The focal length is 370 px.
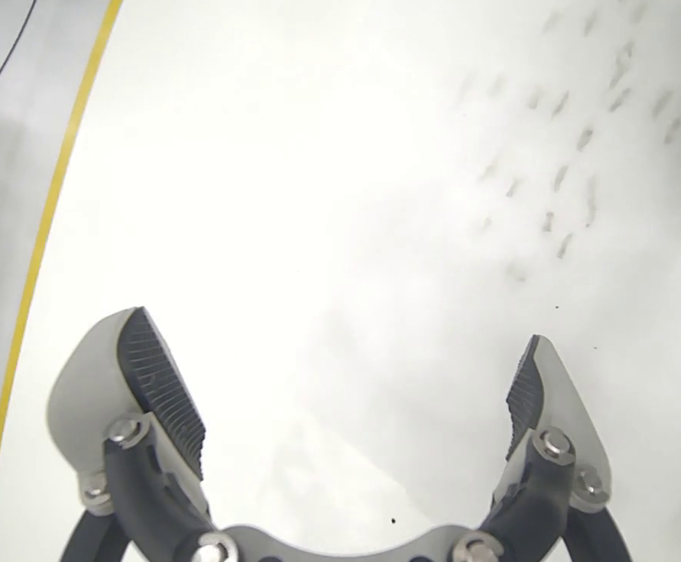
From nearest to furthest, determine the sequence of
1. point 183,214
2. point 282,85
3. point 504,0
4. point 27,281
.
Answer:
point 504,0, point 282,85, point 183,214, point 27,281

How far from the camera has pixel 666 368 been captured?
12.8 cm

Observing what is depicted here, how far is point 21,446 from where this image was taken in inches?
11.89

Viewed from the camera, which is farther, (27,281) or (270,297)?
(27,281)

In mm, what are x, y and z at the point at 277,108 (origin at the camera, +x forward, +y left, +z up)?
(215, 35, 96)

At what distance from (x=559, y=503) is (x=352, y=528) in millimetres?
140

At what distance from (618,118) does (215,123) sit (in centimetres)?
21.0

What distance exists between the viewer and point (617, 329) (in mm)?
136

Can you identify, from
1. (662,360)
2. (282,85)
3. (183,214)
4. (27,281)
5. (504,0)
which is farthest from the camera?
(27,281)

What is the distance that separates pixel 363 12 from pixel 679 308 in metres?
0.20

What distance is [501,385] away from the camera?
0.15 m

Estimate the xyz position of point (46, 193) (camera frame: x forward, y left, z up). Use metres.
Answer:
(1.611, 1.271, 0.381)

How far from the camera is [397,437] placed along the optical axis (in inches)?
6.66

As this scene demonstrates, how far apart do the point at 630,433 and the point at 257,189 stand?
0.21 meters

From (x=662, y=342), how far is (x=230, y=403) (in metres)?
0.21

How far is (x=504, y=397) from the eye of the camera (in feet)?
0.50

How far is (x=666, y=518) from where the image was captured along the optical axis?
0.400ft

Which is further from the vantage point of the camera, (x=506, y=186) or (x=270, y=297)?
(x=270, y=297)

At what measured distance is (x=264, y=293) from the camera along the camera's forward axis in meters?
0.21

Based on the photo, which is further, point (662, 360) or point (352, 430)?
point (352, 430)

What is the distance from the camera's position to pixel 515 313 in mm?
153

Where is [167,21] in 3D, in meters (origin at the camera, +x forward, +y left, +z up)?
(0.263, 0.118, 0.177)

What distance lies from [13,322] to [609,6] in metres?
2.24
